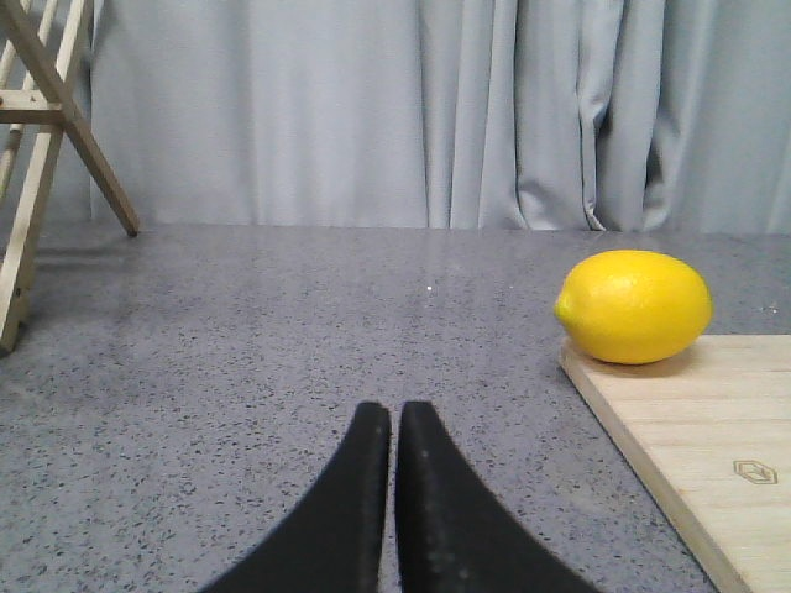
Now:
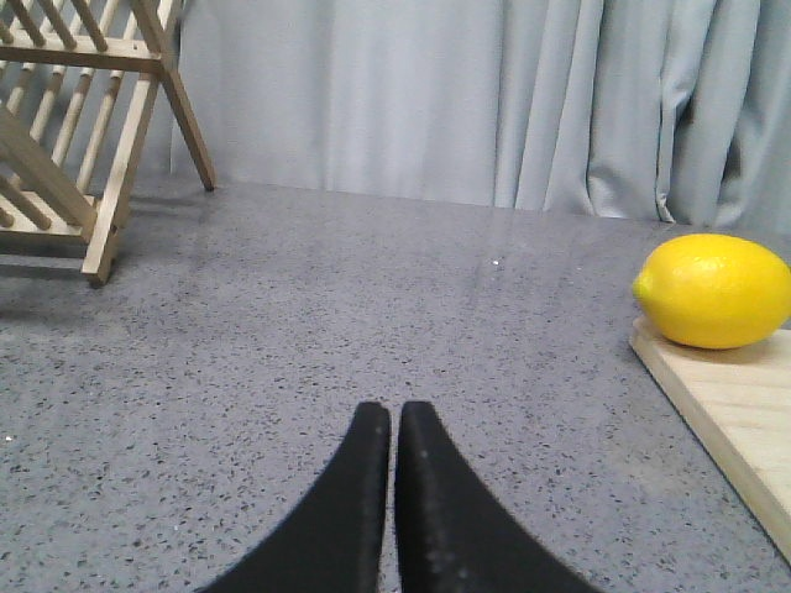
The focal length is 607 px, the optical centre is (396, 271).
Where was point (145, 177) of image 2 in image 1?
[65, 227]
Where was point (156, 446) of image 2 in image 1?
[56, 536]
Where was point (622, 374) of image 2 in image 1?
[552, 397]
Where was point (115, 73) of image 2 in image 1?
[15, 126]
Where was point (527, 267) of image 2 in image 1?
[460, 290]
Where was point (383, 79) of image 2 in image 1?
[306, 109]
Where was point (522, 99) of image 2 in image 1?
[446, 120]
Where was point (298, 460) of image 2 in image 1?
[212, 534]
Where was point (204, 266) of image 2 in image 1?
[122, 321]
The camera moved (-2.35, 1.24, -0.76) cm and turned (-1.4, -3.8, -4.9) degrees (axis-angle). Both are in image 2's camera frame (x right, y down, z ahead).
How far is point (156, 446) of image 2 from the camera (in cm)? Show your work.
Same point in image 1: (56, 536)
Lens distortion: small
With the camera's turn undone = (56, 536) rotated by (1.4, 3.8, 4.9) degrees = (90, 483)
Parallax in x = 90 − 156 = -66 px
Pixels from centre = 90 − 396 = -306 px
Depth = (focal length × move right − pixels from centre × move ahead) ÷ parallax = (607 × (-2.35) − (-306) × (-0.76)) ÷ (-66) = (-1426.45 − 232.56) ÷ (-66) = -1659.01 ÷ (-66) = 25.1 cm
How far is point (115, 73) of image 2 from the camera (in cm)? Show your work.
Same point in image 1: (15, 126)
Lens distortion: small
With the camera's turn undone = (15, 126) rotated by (1.4, 3.8, 4.9) degrees = (80, 87)
Parallax in x = 80 − 115 = -35 px
Pixels from centre = 80 − 396 = -316 px
Depth = (focal length × move right − pixels from centre × move ahead) ÷ parallax = (607 × (-2.35) − (-316) × (-0.76)) ÷ (-35) = (-1426.45 − 240.16) ÷ (-35) = -1666.61 ÷ (-35) = 47.6 cm
